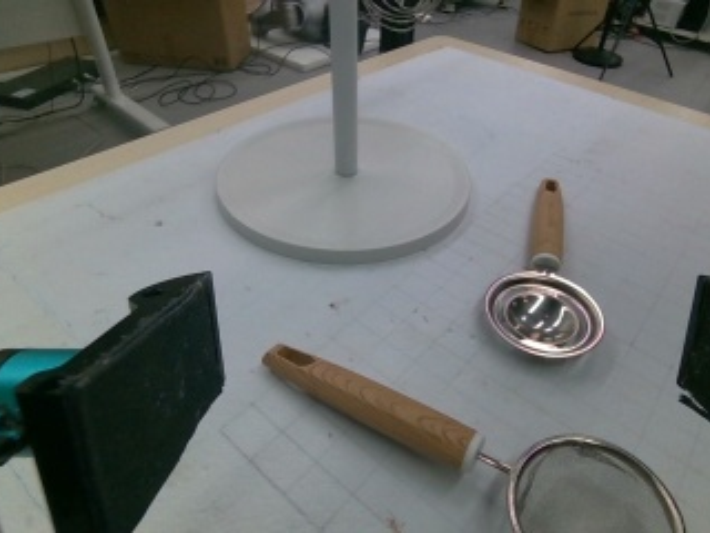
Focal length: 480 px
**how wide would u say the handle located at (380, 407) is
Give it in cm.**
~2.0 cm

**how big is the handle located at (380, 407) lengthwise
Give it in cm.**
~12.0 cm

